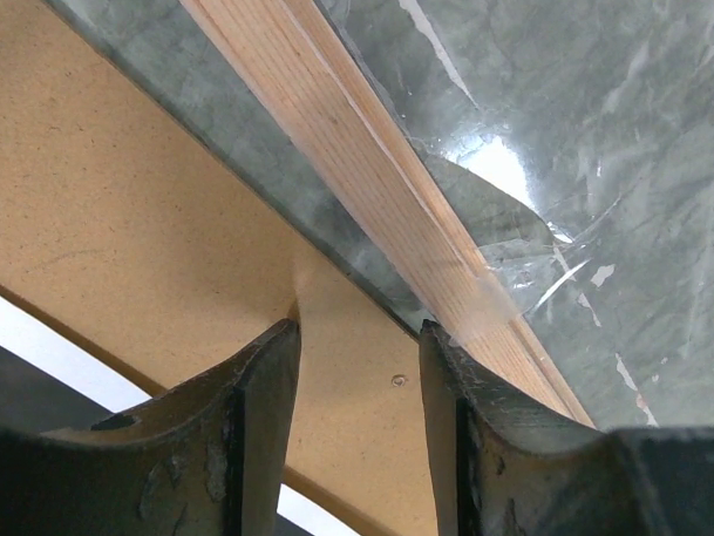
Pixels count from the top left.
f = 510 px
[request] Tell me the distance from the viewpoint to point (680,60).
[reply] approximately 128 millimeters
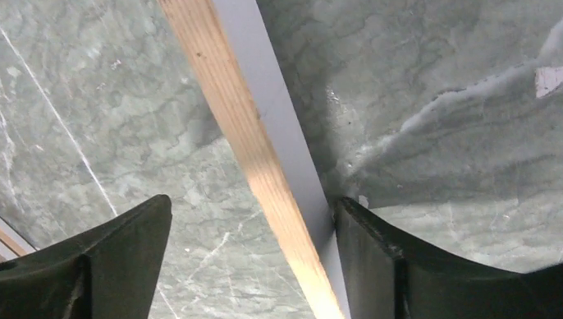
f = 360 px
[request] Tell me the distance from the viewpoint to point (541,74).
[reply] approximately 96 millimeters
